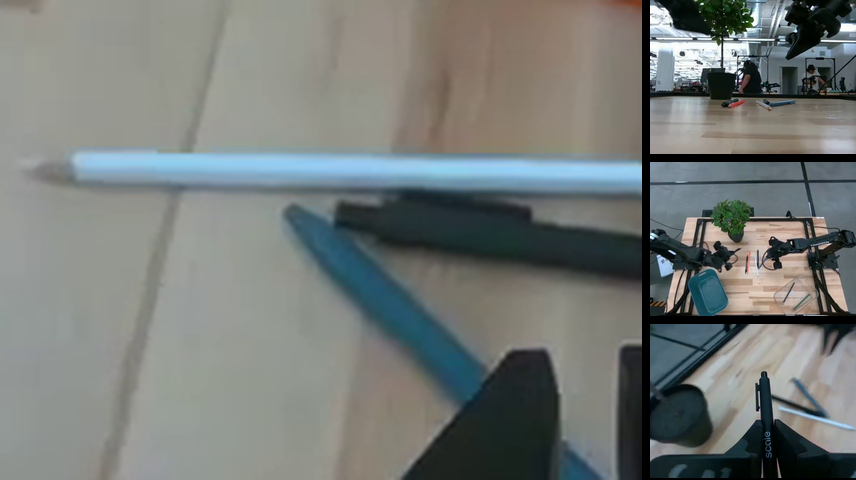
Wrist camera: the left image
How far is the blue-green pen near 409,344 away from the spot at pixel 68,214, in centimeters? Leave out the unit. 8.1
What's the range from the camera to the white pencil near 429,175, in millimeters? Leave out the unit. 240
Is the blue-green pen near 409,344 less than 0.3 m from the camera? Yes.
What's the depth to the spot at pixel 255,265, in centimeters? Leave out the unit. 24.1
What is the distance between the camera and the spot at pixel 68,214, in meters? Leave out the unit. 0.249
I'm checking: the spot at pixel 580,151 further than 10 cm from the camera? Yes.
